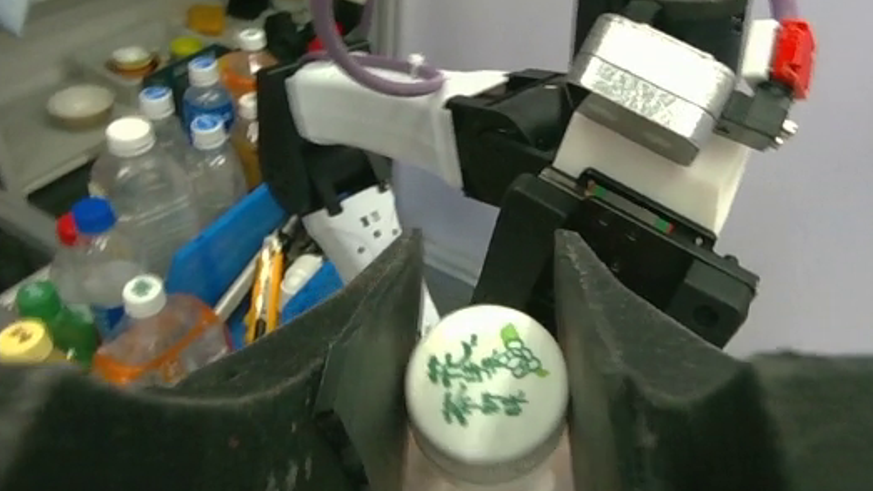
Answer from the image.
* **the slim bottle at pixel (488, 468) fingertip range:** 5.5 centimeters
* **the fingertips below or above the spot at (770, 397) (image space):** above
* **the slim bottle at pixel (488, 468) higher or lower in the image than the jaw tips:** lower
